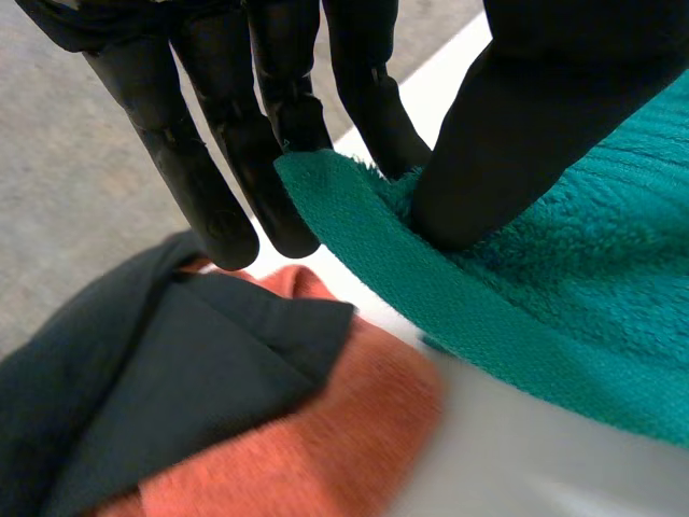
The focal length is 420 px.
**how far away is the point at (x=40, y=175) from the camera in this shot
(in centimetres) Format: JSON**
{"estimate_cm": 49.2}

**how far away is the point at (x=104, y=159) from the camera in this shot
(in centimetres) Format: JSON**
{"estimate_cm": 51.7}

**Of the two, the point at (x=193, y=315) and the point at (x=454, y=493), which one is farther back? Format: JSON**
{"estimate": "point at (x=193, y=315)"}

**So which is further, the point at (x=43, y=250) or the point at (x=262, y=488)? Format: JSON**
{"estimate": "point at (x=43, y=250)"}

**What depth does the camera see the point at (x=255, y=348) at? (in centimetres) Format: JSON**
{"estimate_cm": 22.5}

**I need the actual distance from the point at (x=40, y=175) to the point at (x=193, y=315), not the on-screen one. (in centimetres) Format: JSON**
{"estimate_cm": 38.9}

**If I drew a straight line from the point at (x=255, y=348) to the point at (x=262, y=488), how long would it be? (in centimetres) Format: JSON**
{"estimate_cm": 6.8}

